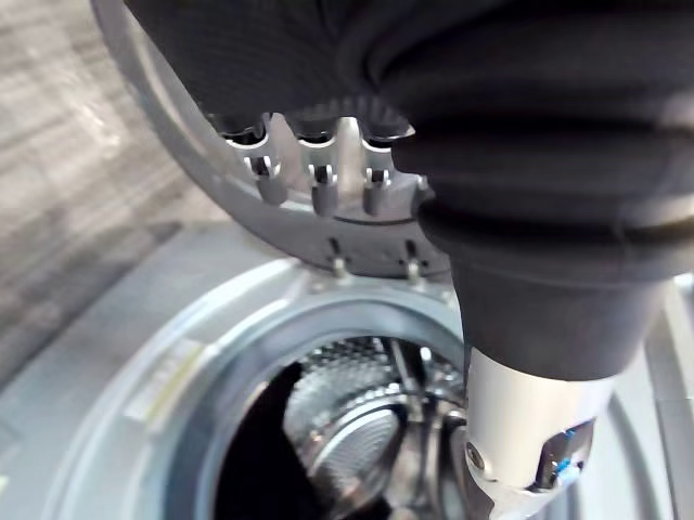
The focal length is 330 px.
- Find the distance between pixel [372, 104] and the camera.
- 9.4 cm
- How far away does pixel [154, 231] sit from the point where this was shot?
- 58.6 cm
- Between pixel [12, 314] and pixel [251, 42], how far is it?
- 56.0 cm
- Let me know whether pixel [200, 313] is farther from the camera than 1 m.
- No
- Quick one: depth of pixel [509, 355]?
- 7.3 cm
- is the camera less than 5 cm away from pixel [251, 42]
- No
